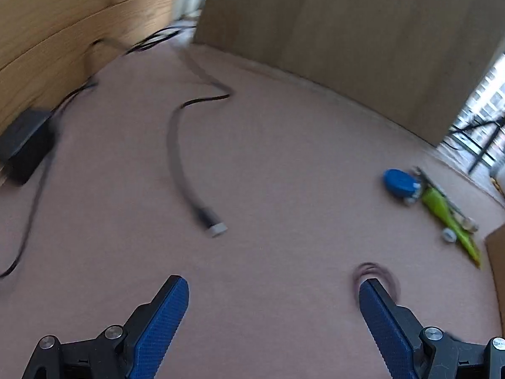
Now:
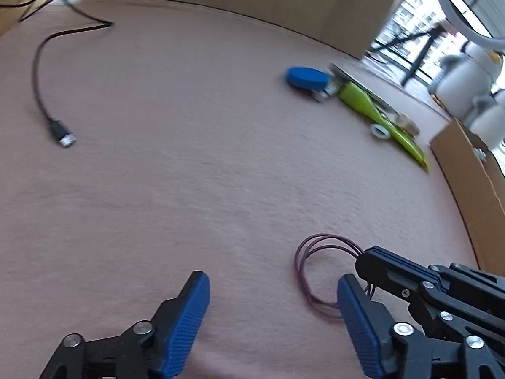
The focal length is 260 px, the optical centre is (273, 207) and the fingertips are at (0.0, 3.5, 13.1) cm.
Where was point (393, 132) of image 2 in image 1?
[459, 235]
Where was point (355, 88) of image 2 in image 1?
[435, 194]
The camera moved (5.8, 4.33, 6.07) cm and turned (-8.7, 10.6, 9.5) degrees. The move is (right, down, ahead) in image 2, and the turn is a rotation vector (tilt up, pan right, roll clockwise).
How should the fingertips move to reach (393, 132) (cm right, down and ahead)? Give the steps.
Match in image 1: (459, 235)
Lens distortion: too large to triangulate
Estimated depth ≈ 28.9 cm
Right of the camera ≈ 14.9 cm
Down from the camera ≈ -9.3 cm
Offset = (right, down, depth) − fingertips = (14.9, -9.3, 28.9) − (0.0, 3.5, 13.1) = (14.9, -12.8, 15.8) cm
Between the fingers? no
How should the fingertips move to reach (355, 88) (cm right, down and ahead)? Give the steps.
Match in image 1: (435, 194)
Lens distortion: too large to triangulate
Estimated depth ≈ 27.8 cm
Right of the camera ≈ 9.8 cm
Down from the camera ≈ -14.3 cm
Offset = (right, down, depth) − fingertips = (9.8, -14.3, 27.8) − (0.0, 3.5, 13.1) = (9.8, -17.8, 14.7) cm
Between the fingers? no
